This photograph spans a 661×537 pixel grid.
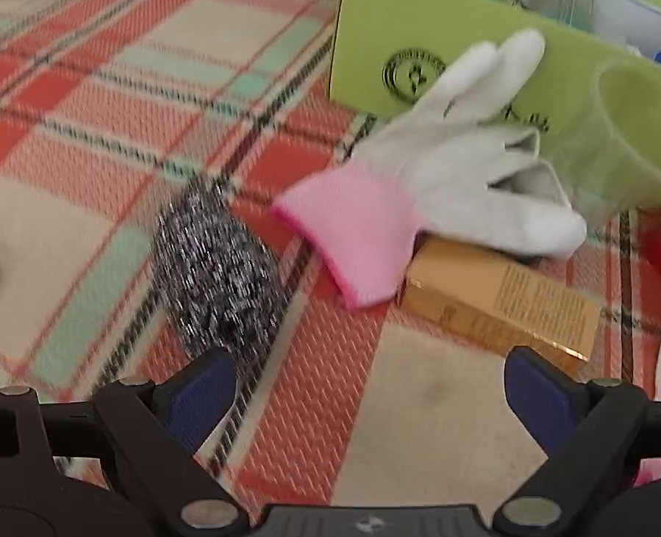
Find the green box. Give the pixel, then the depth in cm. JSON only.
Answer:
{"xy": [561, 85], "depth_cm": 23.6}

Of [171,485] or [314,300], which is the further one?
[314,300]

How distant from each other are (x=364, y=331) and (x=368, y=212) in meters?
0.051

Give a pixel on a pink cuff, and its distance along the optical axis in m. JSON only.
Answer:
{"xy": [362, 229], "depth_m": 0.231}

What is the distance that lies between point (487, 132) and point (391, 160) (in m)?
0.049

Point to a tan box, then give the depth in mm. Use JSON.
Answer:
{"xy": [502, 309], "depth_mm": 206}

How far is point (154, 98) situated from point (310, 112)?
0.290 ft

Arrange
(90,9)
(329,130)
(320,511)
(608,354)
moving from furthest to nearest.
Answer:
(90,9) > (329,130) > (608,354) > (320,511)

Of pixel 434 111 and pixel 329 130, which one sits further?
pixel 329 130

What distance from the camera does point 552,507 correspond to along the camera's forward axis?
0.061 meters

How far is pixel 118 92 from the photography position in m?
0.281

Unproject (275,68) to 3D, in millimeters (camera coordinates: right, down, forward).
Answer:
(-34, -118, 309)

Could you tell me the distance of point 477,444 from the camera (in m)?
0.194

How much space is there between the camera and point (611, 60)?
0.212 meters

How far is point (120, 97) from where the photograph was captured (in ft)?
0.915

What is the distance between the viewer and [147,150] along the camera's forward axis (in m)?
0.258

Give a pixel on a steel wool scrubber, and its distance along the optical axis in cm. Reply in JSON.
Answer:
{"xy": [215, 269], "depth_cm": 18.7}

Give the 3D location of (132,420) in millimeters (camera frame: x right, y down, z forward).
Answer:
(-34, 26, 86)

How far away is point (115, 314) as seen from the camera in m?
0.207

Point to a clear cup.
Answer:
(649, 137)

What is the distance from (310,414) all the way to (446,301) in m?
0.068

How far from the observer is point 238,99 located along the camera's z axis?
0.944 ft
